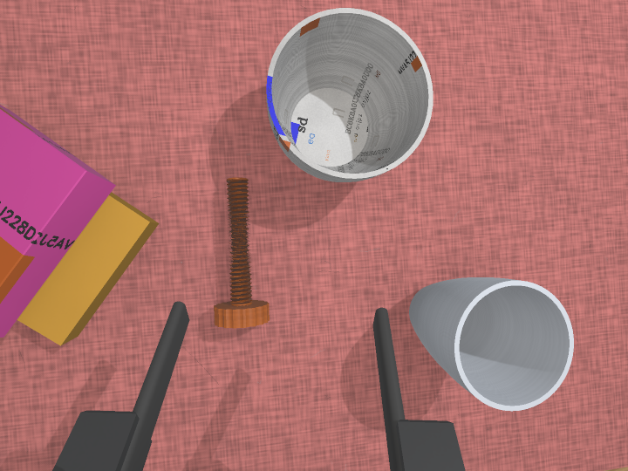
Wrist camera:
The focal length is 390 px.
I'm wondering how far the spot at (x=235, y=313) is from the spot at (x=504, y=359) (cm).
14
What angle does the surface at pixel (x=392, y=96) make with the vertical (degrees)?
16
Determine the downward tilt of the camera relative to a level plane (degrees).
82
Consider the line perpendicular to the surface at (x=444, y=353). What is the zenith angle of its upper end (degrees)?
88
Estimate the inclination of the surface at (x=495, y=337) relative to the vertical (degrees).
10
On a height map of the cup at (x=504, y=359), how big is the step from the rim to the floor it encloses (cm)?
7
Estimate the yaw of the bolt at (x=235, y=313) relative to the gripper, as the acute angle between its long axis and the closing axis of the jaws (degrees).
86
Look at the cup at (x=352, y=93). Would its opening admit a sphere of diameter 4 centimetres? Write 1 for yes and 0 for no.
1
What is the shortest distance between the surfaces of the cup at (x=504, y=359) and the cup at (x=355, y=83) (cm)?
6
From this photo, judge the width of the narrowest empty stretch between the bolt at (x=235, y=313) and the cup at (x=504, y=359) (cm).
8
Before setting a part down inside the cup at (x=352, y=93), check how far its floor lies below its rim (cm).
5
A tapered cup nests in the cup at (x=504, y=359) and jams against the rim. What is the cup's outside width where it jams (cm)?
5
